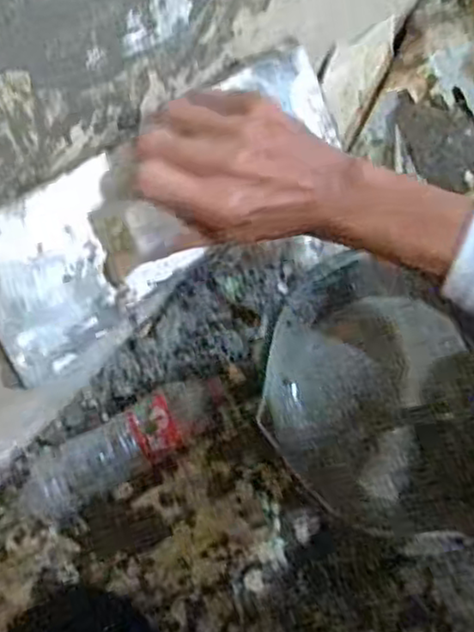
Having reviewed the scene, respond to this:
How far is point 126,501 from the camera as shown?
771 mm

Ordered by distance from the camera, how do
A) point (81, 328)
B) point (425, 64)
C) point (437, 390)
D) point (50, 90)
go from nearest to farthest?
point (50, 90) → point (81, 328) → point (437, 390) → point (425, 64)

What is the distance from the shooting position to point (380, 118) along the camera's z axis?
87.0 centimetres

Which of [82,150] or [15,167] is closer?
[15,167]

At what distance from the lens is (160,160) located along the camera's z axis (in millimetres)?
391

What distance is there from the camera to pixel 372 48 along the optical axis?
0.78 metres

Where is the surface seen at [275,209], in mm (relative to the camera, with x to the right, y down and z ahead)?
(23, -64, 414)

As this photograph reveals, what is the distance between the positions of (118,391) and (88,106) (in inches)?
17.38

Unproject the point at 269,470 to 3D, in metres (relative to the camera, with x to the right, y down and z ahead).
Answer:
(0.033, 0.167, 0.788)

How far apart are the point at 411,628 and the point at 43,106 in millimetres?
639

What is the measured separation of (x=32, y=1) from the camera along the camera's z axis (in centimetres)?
32.8

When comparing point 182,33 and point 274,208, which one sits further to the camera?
point 182,33

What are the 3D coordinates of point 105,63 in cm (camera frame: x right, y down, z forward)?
(-8.2, -15.8, 41.1)

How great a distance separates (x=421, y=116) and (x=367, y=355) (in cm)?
31.7

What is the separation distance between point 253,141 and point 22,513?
22.01 inches

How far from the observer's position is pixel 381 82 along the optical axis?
2.813 feet

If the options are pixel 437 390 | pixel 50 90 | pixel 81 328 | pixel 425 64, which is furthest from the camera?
pixel 425 64

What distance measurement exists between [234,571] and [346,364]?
249 millimetres

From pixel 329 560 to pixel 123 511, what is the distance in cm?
22.4

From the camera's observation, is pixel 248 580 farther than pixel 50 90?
Yes

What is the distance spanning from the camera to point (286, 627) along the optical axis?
76.2 centimetres

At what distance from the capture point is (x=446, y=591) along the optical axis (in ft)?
2.52

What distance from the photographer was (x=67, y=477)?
734 millimetres
